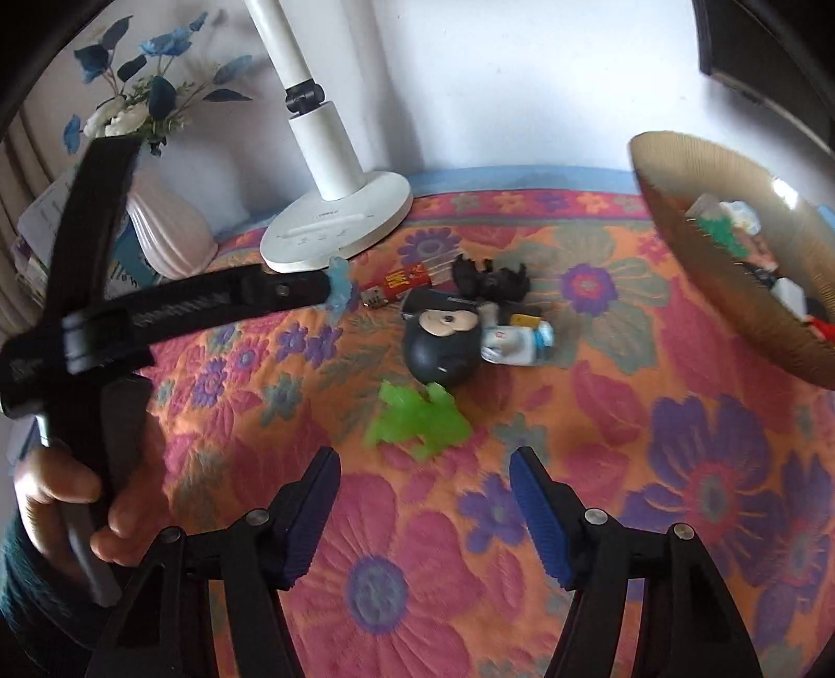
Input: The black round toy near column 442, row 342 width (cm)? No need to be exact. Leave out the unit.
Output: 3
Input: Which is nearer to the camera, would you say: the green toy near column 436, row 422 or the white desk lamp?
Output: green toy
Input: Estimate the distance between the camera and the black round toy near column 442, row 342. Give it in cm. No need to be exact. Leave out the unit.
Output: 14
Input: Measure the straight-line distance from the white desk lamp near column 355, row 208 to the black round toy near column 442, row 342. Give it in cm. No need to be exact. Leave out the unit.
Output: 20
